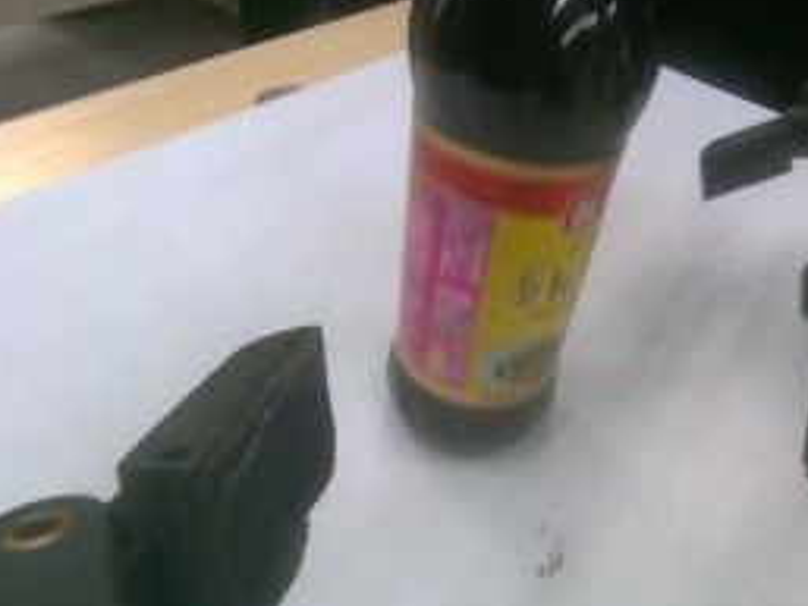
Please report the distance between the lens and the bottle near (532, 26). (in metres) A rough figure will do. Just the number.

0.15

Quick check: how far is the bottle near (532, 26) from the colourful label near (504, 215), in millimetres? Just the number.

49

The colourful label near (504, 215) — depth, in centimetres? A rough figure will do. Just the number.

18

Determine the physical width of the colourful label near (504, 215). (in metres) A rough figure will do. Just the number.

0.05

